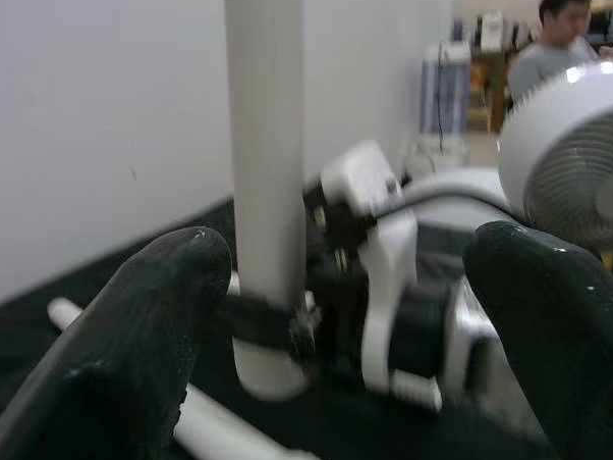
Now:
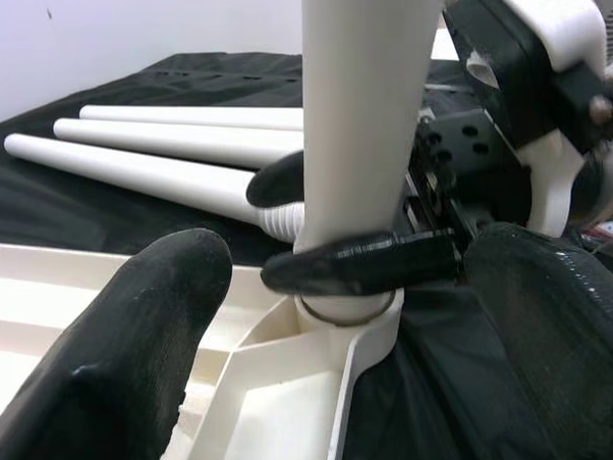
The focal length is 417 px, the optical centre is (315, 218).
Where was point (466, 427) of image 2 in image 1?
out of view
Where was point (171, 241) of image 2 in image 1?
on the gripper
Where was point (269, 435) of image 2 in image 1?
out of view
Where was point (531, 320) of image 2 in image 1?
on the gripper
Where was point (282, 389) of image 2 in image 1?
out of view
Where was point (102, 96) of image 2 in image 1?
hidden
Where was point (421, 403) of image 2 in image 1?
out of view
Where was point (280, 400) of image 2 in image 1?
out of view
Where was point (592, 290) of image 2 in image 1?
on the gripper
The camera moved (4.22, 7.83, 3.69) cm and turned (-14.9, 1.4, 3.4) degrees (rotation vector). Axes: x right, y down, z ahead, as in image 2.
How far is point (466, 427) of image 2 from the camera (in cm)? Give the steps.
Same point in image 1: out of view, so can't triangulate
Depth: about 17.0 cm
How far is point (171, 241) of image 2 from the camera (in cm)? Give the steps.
Same point in image 1: it moves with the camera, so can't triangulate
Depth: about 8.4 cm
